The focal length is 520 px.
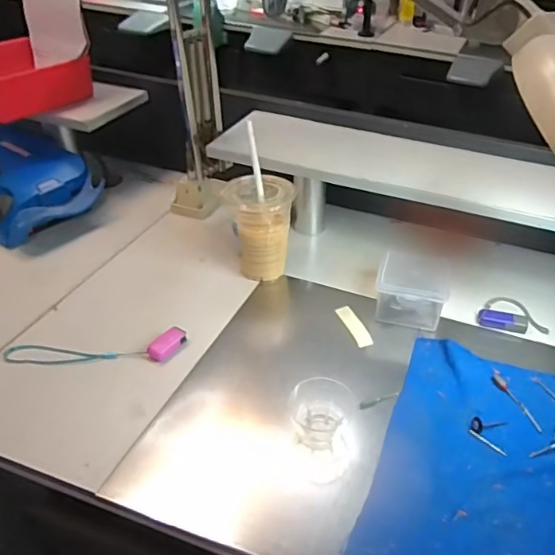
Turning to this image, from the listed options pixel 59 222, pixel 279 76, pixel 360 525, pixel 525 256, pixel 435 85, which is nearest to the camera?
pixel 360 525

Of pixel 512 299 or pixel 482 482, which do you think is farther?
pixel 512 299

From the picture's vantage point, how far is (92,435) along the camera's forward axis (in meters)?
0.528

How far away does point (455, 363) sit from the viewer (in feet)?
1.853

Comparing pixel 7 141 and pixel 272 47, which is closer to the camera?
pixel 7 141

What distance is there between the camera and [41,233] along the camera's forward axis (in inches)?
31.27

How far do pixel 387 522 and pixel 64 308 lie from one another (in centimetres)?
46.6

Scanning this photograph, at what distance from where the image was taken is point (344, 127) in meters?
0.804

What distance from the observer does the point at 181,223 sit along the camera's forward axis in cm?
82.8

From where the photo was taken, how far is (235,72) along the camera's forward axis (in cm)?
195.3

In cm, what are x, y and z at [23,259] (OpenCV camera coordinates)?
(-34.4, -2.2, 76.2)

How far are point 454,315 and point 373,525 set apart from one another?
32.1 centimetres

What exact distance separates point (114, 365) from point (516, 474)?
438mm

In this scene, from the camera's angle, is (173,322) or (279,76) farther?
(279,76)

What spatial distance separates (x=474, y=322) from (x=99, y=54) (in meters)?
1.638

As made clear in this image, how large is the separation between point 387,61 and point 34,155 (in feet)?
4.072

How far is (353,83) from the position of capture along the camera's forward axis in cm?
178.0

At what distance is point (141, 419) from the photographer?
534mm

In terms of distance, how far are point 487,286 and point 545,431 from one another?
9.91 inches

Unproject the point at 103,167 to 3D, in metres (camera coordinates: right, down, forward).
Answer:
(-0.297, -0.188, 0.962)

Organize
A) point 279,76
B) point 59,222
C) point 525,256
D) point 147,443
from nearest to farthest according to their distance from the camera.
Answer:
point 147,443 < point 525,256 < point 59,222 < point 279,76

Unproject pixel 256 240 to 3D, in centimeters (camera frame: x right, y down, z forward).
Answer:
(-2.3, -4.6, 66.9)

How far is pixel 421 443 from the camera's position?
486 millimetres
